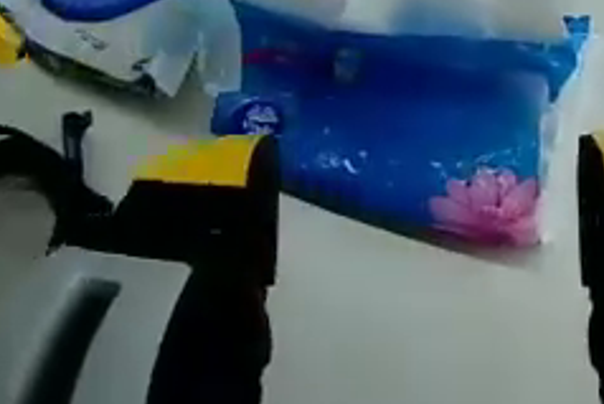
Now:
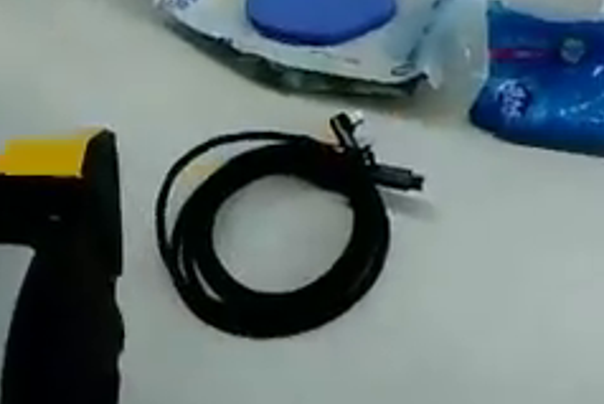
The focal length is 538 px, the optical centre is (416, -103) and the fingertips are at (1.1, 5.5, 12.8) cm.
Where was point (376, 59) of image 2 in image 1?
[126, 47]
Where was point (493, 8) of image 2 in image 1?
out of view
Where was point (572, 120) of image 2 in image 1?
[332, 168]
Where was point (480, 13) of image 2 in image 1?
[227, 2]
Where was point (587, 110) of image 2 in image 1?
[354, 157]
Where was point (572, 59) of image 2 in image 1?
[345, 77]
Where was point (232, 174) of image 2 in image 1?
out of view
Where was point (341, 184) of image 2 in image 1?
[58, 201]
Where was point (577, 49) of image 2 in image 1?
[352, 64]
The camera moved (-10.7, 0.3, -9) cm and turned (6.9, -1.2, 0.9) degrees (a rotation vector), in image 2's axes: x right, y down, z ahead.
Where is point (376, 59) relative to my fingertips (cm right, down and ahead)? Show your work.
In image 1: (126, 47)
Lens distortion: too large to triangulate
Depth ≈ 30.8 cm
Right of the camera ≈ -2.4 cm
Down from the camera ≈ 9.6 cm
From the fingertips = (right, down, depth) - fingertips = (-2.4, 9.6, 30.8) - (1.1, 5.5, 12.8) = (-3.5, 4.1, 18.0) cm
Between the fingers? no
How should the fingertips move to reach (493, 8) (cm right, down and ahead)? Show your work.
In image 1: out of view, so can't triangulate
Depth ≈ 28.7 cm
Right of the camera ≈ 4.2 cm
Down from the camera ≈ 6.1 cm
From the fingertips = (right, down, depth) - fingertips = (4.2, 6.1, 28.7) - (1.1, 5.5, 12.8) = (3.1, 0.6, 15.9) cm
Between the fingers? no
